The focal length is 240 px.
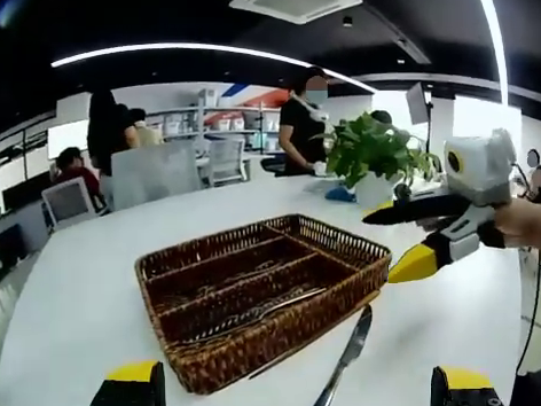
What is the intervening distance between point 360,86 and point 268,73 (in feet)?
6.452

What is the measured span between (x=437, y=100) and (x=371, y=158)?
14.790ft

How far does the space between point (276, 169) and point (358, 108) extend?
3.838m

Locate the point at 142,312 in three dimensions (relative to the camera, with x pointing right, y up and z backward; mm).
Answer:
(-193, -148, -293)

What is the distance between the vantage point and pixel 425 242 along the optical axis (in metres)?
0.190

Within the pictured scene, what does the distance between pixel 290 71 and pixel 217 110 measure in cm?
172.2

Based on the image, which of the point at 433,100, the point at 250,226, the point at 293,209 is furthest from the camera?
the point at 433,100

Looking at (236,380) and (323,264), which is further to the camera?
(323,264)

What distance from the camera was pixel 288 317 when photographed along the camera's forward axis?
0.217 metres

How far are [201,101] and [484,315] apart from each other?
5.034 metres

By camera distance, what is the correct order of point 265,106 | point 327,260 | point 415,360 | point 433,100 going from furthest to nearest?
point 265,106 > point 433,100 > point 327,260 > point 415,360

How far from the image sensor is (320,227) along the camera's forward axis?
0.480 meters

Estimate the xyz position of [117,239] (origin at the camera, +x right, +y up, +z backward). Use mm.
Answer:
(-428, -77, -572)

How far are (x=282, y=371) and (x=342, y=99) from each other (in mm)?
6067

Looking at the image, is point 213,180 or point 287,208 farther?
point 213,180

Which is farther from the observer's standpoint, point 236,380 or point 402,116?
point 402,116

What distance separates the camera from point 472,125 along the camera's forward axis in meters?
3.104

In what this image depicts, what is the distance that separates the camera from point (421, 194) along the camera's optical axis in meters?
0.254

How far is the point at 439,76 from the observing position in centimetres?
306.0

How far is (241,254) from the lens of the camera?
0.377m

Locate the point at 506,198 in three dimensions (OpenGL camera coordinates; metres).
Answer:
(0.234, 0.020, -0.159)

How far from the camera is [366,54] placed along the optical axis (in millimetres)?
3583

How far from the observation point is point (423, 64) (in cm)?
316.3
